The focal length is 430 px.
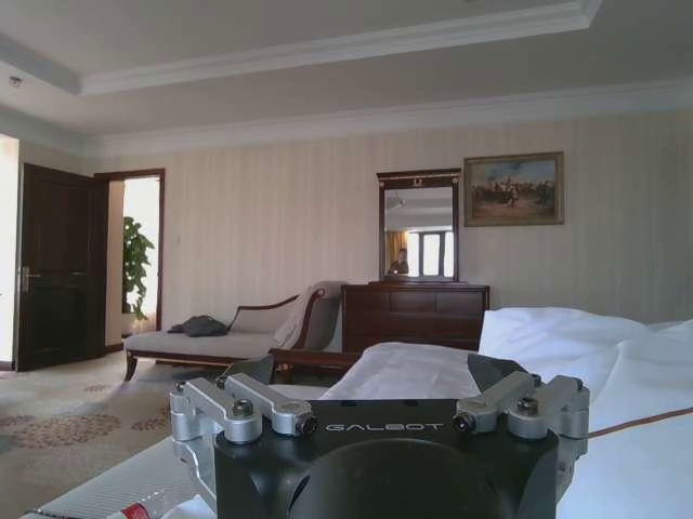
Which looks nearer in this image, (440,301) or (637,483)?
(637,483)

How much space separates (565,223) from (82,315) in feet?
15.59

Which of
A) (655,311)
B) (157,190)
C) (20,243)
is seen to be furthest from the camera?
(157,190)

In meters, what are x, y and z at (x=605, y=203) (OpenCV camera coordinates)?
(2.061, -0.483, 3.375)

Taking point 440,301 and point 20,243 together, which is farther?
point 20,243

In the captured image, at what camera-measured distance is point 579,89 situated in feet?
11.16

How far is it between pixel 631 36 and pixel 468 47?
1.01 m

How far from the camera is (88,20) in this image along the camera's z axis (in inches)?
107.80

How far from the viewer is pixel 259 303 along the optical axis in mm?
4130

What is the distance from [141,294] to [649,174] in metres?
5.07

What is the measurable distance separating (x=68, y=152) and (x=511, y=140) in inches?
175.47

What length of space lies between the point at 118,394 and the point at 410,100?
11.008ft

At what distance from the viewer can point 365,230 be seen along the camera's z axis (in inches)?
152.97

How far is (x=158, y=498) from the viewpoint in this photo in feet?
2.60

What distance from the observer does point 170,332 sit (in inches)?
152.99

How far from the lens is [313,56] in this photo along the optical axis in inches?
118.72

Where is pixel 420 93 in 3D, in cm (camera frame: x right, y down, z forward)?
(60.7, -141.6, 352.2)

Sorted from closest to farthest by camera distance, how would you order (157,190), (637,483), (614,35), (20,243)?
1. (637,483)
2. (614,35)
3. (20,243)
4. (157,190)

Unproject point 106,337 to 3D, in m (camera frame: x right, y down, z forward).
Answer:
(-2.696, 0.827, 4.752)

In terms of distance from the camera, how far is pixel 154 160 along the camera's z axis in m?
4.50

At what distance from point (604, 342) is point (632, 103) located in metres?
3.70

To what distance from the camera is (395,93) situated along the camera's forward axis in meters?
3.52

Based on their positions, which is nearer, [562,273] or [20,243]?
[562,273]
